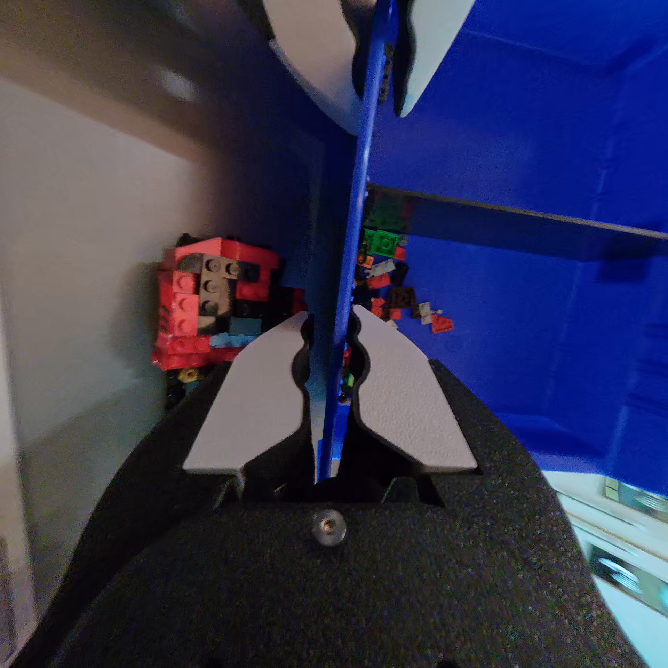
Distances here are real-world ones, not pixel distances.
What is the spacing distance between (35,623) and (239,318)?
14.3cm

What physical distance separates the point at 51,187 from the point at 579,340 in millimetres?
316

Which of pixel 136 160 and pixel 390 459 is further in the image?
pixel 136 160

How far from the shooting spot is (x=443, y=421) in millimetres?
74

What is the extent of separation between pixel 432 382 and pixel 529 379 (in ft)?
0.661

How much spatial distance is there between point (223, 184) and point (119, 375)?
0.314ft

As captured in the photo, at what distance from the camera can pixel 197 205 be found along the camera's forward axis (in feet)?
0.408

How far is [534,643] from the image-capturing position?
3.8 cm

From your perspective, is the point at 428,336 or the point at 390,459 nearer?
the point at 390,459

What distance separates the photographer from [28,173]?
88mm

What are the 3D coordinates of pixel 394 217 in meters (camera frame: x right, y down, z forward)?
(0.035, -0.067, 0.160)

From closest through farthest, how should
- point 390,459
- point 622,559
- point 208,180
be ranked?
point 390,459 → point 208,180 → point 622,559

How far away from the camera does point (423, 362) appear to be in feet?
0.306

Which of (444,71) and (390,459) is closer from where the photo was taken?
(390,459)

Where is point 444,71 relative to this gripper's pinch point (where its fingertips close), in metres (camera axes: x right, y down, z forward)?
(0.073, -0.162, 0.040)

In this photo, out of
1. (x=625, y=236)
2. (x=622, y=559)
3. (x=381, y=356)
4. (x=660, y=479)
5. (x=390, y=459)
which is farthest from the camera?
(x=622, y=559)

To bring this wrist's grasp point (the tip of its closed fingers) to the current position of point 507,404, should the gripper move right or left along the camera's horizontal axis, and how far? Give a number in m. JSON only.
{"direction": "right", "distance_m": 0.147}

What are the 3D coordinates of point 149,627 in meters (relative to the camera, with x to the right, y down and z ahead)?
(-0.026, 0.041, 0.039)

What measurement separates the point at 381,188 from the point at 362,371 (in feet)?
0.267

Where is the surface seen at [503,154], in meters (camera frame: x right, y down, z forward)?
(0.119, -0.126, 0.197)

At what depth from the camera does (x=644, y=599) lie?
3.238 meters

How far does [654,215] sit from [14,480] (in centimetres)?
34.8

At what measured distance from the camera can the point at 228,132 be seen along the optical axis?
0.419 feet

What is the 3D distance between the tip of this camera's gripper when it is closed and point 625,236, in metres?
0.161

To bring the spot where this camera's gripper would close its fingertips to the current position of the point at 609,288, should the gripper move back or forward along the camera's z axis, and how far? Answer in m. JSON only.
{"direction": "forward", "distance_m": 0.057}

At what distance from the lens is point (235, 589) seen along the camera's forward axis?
4.3 cm

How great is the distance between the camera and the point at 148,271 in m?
0.116
